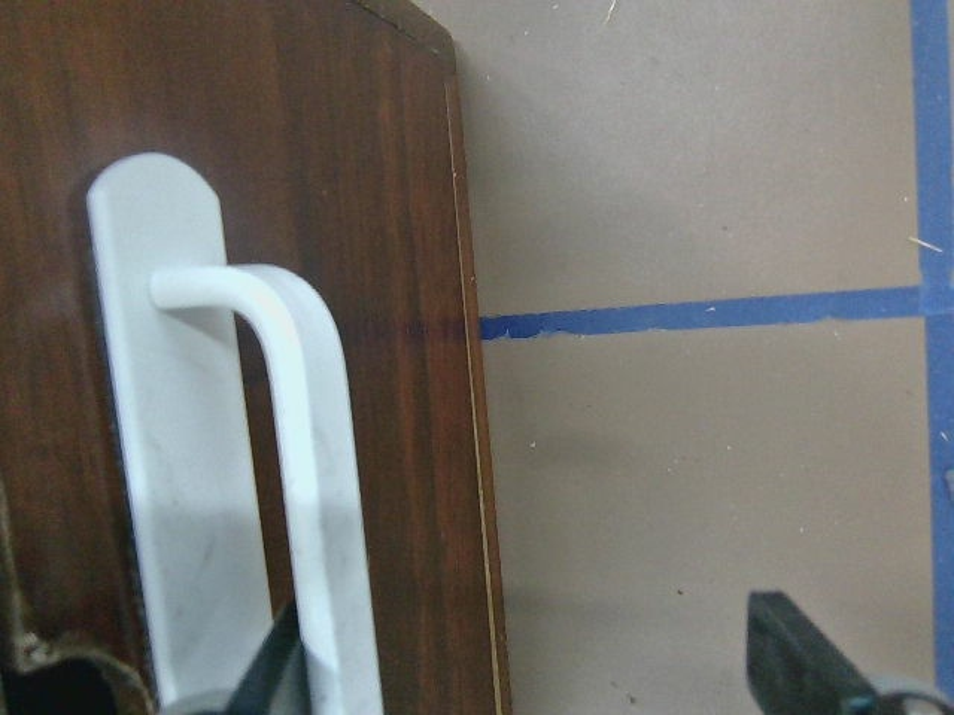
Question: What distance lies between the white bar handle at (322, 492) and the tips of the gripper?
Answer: Roughly 6.6 centimeters.

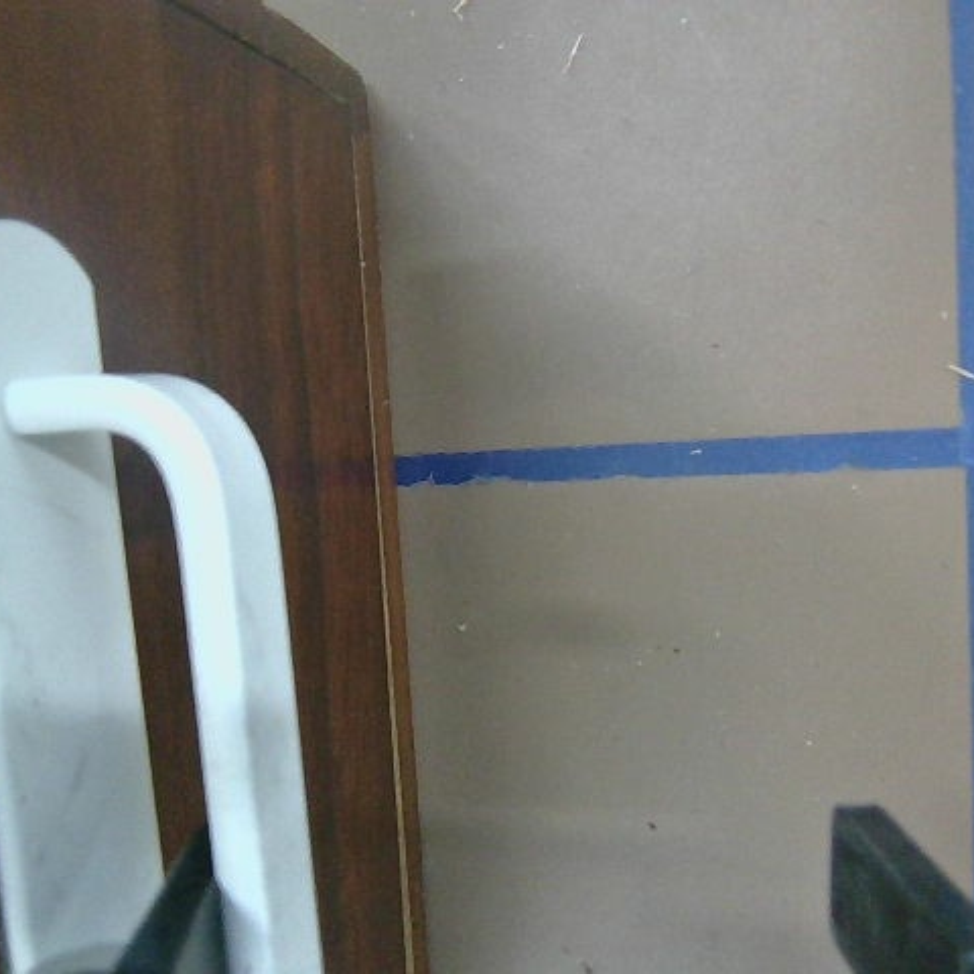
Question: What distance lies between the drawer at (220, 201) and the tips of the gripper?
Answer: Roughly 14.4 centimeters.

